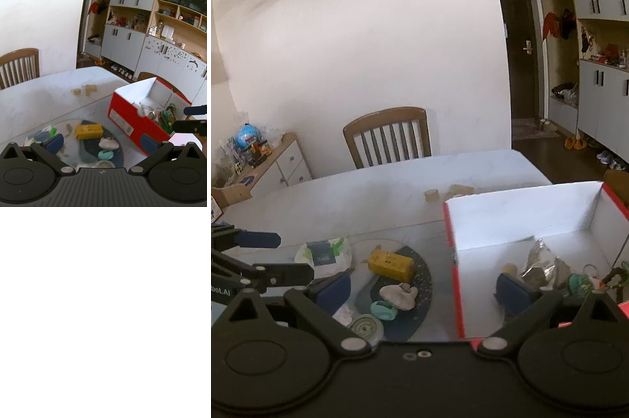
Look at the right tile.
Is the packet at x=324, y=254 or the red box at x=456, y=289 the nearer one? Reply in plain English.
The closer one is the red box.
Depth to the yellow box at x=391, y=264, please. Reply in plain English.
Looks like 37.0 centimeters.
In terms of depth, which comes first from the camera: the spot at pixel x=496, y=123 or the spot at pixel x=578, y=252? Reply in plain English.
It's the spot at pixel x=578, y=252.
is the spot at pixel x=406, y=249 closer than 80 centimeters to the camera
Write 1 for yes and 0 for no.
1
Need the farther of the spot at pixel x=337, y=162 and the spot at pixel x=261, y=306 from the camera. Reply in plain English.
The spot at pixel x=337, y=162.
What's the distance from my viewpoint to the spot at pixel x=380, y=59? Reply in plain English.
Somewhere near 107.9 centimeters.
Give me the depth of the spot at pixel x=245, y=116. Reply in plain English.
Around 111.5 centimeters.
